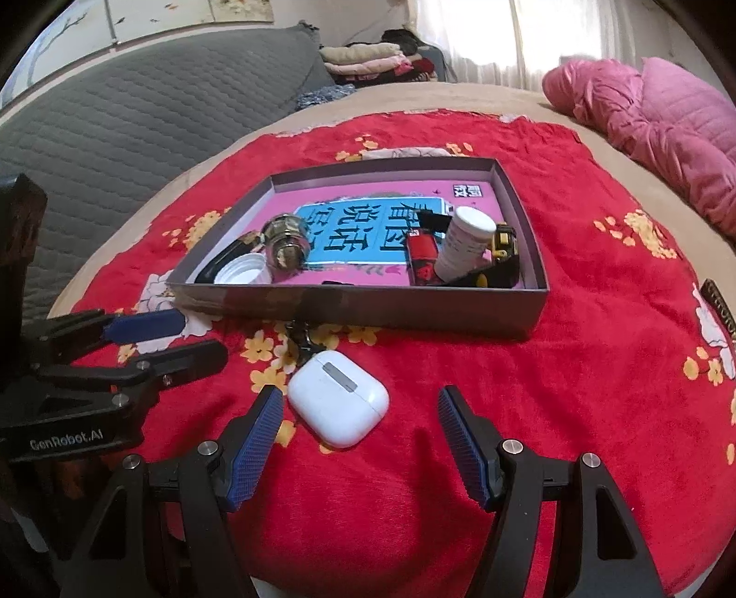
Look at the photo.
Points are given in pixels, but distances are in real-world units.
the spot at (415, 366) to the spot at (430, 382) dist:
1.4 centimetres
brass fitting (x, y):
(287, 246)
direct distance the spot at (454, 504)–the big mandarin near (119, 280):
Not in this picture
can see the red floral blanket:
YES
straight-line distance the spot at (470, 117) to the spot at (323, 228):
50.9 centimetres
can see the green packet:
NO
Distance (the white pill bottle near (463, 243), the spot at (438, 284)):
3.3 centimetres
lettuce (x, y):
Not in frame
